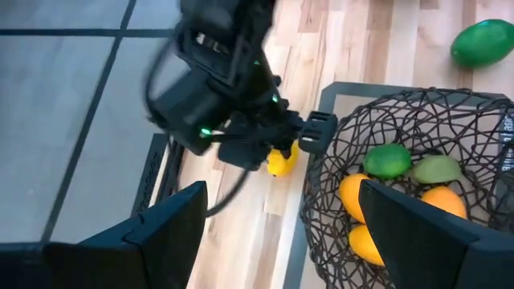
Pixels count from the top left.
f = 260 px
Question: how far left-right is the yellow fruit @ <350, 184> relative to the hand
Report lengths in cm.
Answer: right by 11.9 cm

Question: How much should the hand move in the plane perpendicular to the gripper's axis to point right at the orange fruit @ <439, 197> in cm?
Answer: right by 22.6 cm, down by 12.2 cm

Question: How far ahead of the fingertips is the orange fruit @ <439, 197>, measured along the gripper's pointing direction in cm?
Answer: about 20.1 cm

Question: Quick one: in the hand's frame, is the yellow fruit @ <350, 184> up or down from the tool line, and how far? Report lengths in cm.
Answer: down by 12.1 cm

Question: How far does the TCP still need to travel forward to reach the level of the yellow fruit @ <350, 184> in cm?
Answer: about 23.5 cm

